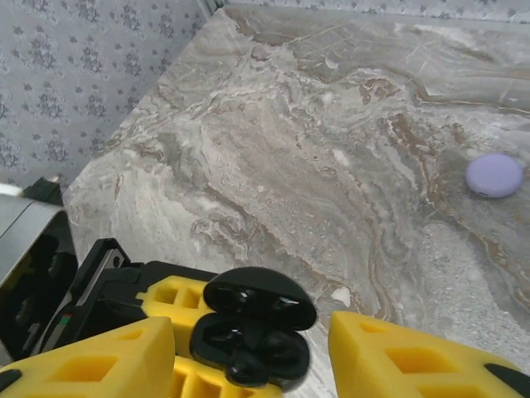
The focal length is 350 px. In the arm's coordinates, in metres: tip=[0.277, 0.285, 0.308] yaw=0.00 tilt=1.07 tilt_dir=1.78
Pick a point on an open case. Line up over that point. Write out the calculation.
Open case: at (258, 295)
Going straight down, the gripper lands at: (297, 357)
Error right in the image ≈ -0.012 m
Error up in the image ≈ 0.023 m
Image right, in the arm's axes = (cos(yaw), sin(yaw)) = (cos(0.00), sin(0.00)) = (1.000, 0.000)
Image up, in the arm's axes = (-sin(yaw), cos(yaw)) = (0.000, 1.000)
Move = error right × image right + error up × image up = -0.012 × (1.000, 0.000) + 0.023 × (0.000, 1.000) = (-0.012, 0.023) m
New position = tip + move = (0.277, 0.285) + (-0.012, 0.023) = (0.265, 0.308) m
Length of the move = √((-0.012)² + 0.023²) = 0.026 m
Lined up before the move (within 0.02 m)? 0.026 ≥ 0.02, so no
